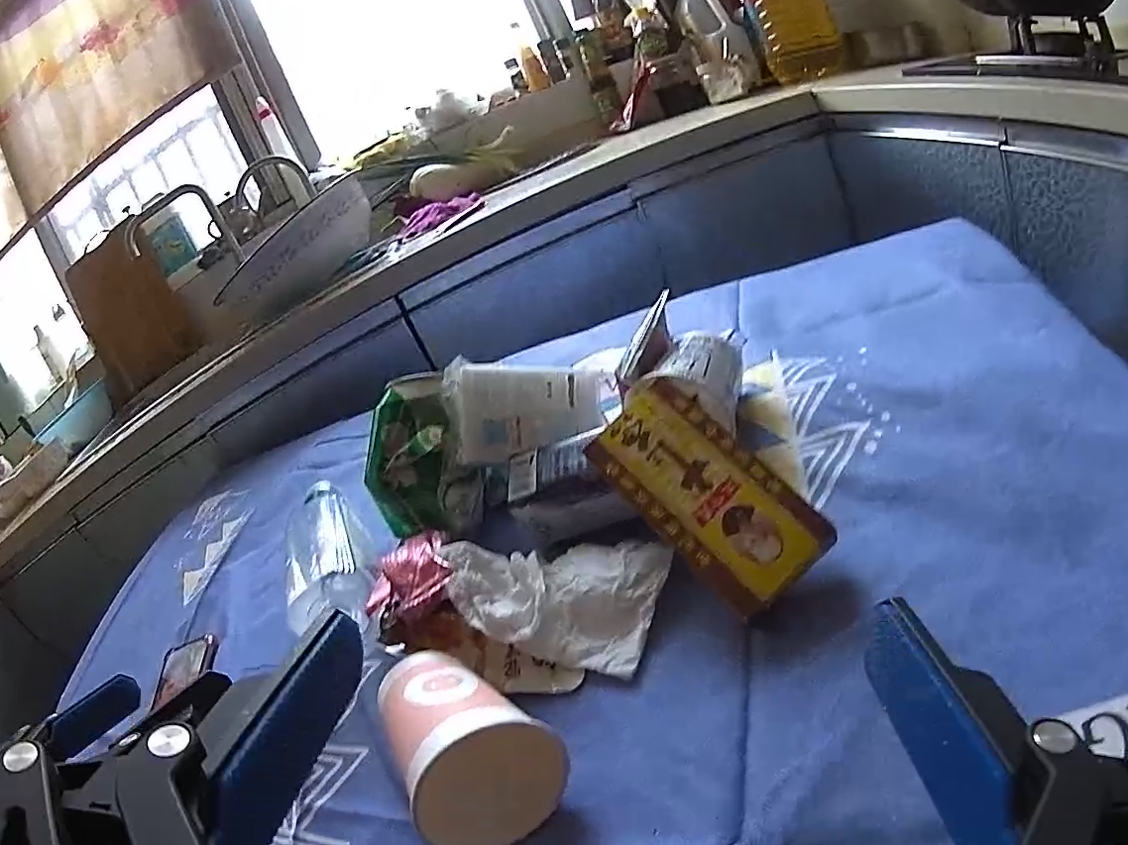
- Width across the yellow box, please.
- 0.056 m
- the yellow box or the paper cup at [481, 770] nearer to camera
- The paper cup
